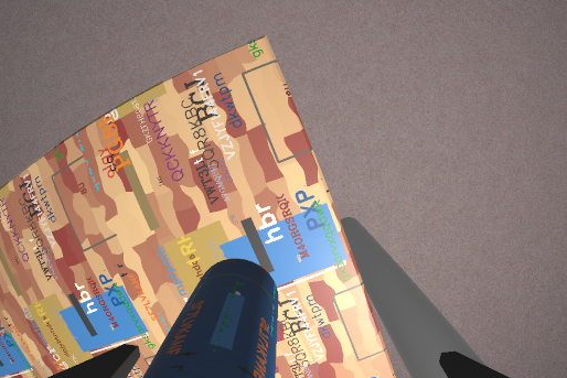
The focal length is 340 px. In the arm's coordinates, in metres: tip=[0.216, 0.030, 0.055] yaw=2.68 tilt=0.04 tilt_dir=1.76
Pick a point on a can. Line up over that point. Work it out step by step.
Can: pixel (215, 343)
Spot straight below the gripper: (287, 248)
Gap right in the image ≈ -0.026 m
Gap up in the image ≈ -0.008 m
Image right, in the arm's axes = (cos(yaw), sin(yaw)) = (cos(2.68), sin(2.68)) = (-0.895, 0.445)
Image up, in the arm's axes = (-sin(yaw), cos(yaw)) = (-0.445, -0.895)
Move = gap right × image right + gap up × image up = -0.026 × (-0.895, 0.445) + (-0.008) × (-0.445, -0.895) = (0.027, -0.004) m
Goal = tip + move = (0.216, 0.030) + (0.027, -0.004) = (0.243, 0.026) m
Length of the move = √(0.027² + (-0.004)²) = 0.027 m
Already lined up (within 0.02 m)? 0.027 ≥ 0.02, so no
